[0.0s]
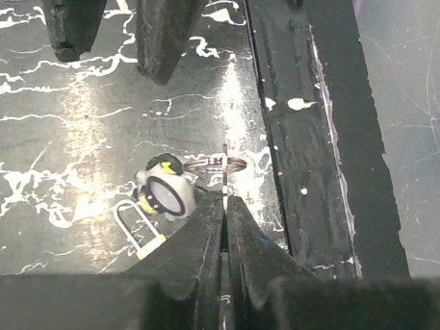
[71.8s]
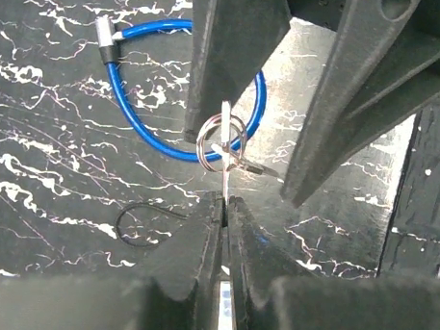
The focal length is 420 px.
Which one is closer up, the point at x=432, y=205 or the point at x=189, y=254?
the point at x=189, y=254
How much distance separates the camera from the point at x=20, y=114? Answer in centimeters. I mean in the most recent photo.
60.0 cm
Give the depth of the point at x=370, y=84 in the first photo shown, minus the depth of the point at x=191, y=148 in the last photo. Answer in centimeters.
-10.0 cm
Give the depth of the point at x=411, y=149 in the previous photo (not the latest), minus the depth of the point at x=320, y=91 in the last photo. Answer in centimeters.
30.6 cm
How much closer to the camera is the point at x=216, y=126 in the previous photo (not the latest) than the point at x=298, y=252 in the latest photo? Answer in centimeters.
9.3 cm
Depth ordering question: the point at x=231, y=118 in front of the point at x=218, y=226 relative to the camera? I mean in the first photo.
no
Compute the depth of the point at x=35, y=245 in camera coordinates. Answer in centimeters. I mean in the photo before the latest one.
38.1 cm
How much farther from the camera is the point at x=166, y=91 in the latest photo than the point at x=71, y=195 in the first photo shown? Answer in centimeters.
15.9 cm
